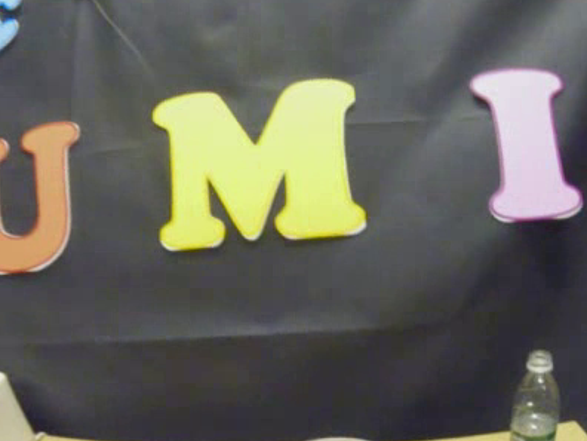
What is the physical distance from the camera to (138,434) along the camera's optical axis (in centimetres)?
83.3

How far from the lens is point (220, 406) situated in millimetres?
823

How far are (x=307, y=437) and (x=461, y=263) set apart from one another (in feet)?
1.536

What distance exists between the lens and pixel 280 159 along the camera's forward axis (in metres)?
0.838

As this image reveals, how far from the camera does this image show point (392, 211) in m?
0.810

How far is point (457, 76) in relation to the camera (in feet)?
2.651

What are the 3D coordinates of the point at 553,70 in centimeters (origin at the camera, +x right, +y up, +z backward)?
(48.5, 35.1, -78.5)

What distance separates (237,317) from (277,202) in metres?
0.240

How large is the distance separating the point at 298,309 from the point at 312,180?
0.257 metres

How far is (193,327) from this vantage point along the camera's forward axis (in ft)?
2.737

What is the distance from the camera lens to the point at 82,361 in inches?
33.20

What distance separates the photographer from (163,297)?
2.761ft

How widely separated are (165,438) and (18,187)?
63.9 cm

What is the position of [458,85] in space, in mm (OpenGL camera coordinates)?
(292, 290, -808)

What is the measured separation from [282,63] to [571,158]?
0.571 m

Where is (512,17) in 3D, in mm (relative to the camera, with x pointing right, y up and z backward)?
(409, 478, -798)

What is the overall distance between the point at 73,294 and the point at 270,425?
18.73 inches

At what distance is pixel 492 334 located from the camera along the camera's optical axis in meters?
0.785
